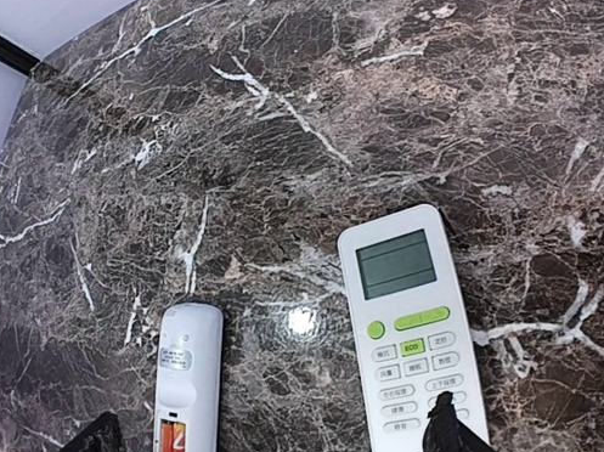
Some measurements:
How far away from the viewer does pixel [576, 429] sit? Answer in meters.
0.148 meters
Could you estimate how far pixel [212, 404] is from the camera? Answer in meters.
0.227 meters
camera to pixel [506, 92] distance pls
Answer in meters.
0.210 meters
